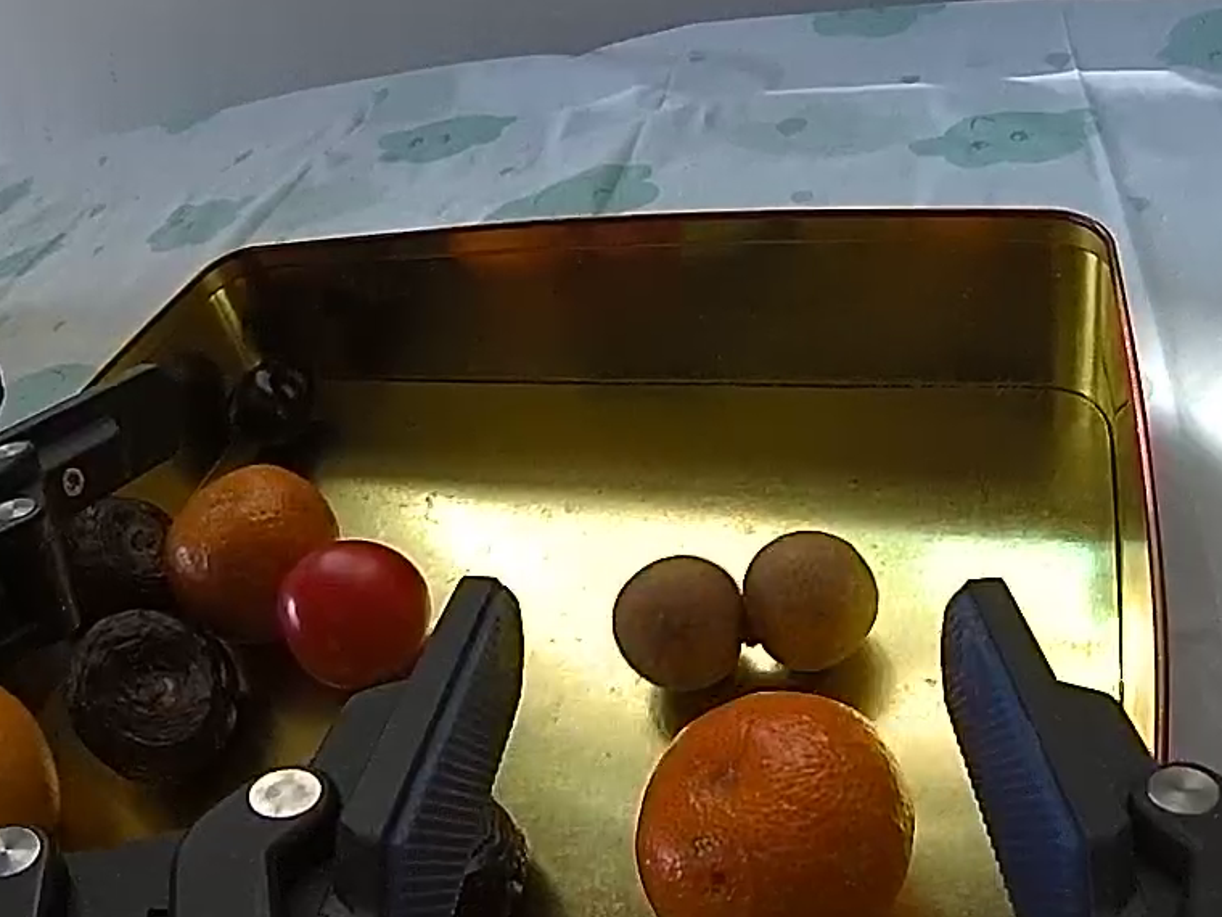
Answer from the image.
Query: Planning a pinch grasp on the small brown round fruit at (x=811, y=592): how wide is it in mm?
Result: 23 mm
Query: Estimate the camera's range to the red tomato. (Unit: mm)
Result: 176 mm
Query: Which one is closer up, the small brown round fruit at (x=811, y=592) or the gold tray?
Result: the small brown round fruit
